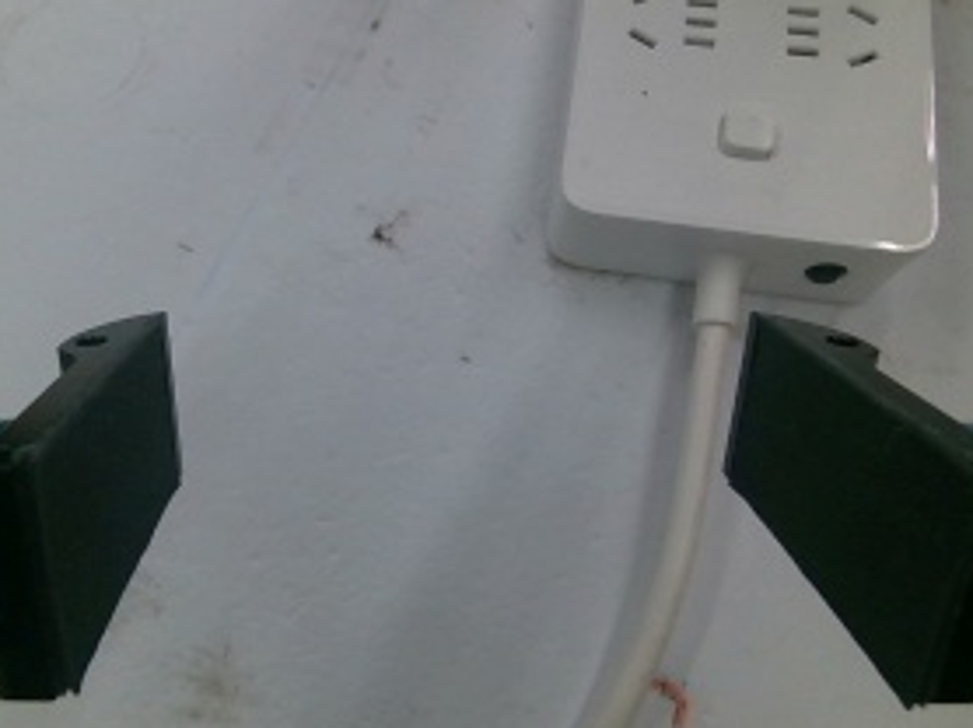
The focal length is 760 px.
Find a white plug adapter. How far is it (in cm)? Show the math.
Pixel: (754, 148)
Edges: (572, 115), (932, 115)
Span in pixels = 932 − 572 = 360 px
True span ≈ 8.6 cm
Depth = focal length × true span / span in pixels = 760 × 8.6 / 360 = 18.2 cm
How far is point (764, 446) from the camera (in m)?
0.104
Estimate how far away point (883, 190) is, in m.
0.176
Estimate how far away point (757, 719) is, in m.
0.169
